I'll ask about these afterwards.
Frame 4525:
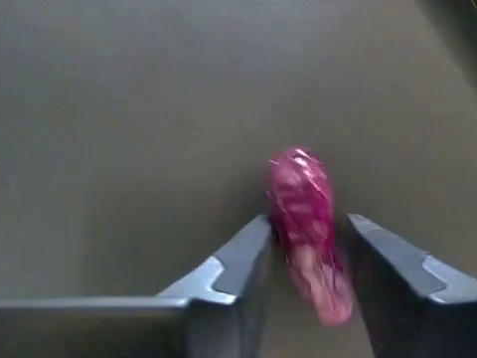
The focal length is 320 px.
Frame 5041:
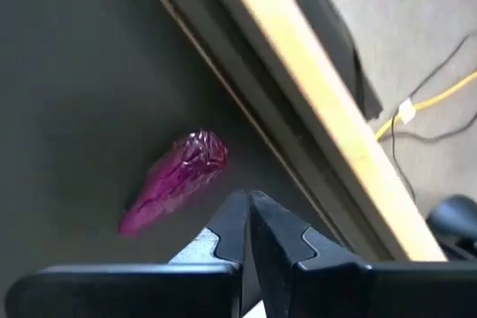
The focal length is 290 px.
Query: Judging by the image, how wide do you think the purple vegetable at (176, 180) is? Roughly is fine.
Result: roughly 0.02 metres
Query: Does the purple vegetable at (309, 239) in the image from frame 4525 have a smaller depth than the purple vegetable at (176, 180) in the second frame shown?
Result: yes
